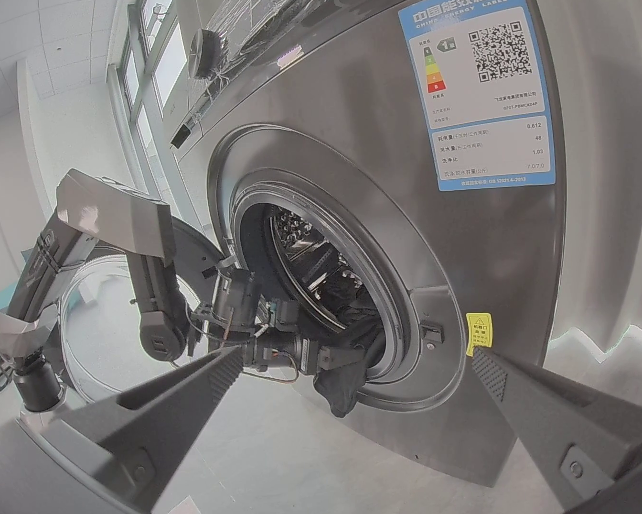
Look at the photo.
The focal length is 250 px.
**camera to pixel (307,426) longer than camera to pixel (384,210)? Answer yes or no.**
yes

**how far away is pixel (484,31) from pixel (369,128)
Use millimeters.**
89 millimeters

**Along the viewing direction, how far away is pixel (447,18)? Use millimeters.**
79 millimeters

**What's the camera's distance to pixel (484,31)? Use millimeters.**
72 millimeters

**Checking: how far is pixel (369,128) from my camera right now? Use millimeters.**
145 millimeters

